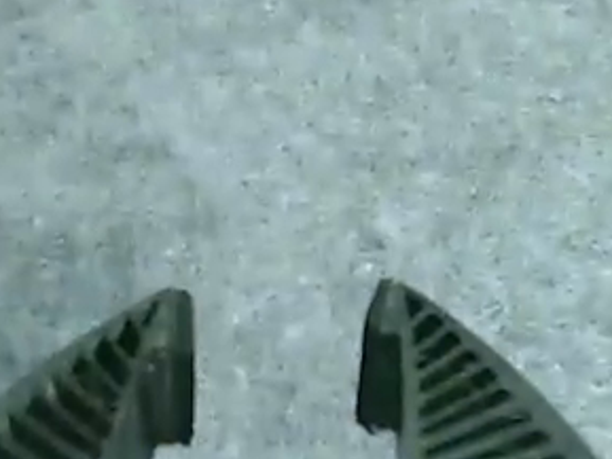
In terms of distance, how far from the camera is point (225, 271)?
7.65 inches

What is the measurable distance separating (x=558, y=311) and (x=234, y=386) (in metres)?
0.068

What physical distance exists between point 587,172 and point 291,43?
0.236ft

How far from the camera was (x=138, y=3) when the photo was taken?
0.699ft

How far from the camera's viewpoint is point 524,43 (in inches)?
8.80

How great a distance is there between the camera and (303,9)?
21.9cm

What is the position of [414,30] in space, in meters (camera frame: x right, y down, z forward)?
(0.025, -0.046, 0.220)

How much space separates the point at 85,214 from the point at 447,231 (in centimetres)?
7.6

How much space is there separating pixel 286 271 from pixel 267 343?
0.050ft

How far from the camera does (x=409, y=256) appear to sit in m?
0.201

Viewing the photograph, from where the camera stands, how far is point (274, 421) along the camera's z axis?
18.6cm

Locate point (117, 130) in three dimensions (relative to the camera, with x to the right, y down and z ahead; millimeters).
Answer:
(-40, -21, 201)

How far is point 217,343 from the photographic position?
18.9 centimetres

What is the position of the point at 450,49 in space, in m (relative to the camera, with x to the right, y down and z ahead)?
(0.033, -0.042, 0.220)

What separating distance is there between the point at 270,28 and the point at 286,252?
2.13 inches

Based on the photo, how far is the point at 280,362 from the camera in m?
0.190

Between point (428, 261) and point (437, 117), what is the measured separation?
34 millimetres

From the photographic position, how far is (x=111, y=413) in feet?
0.353
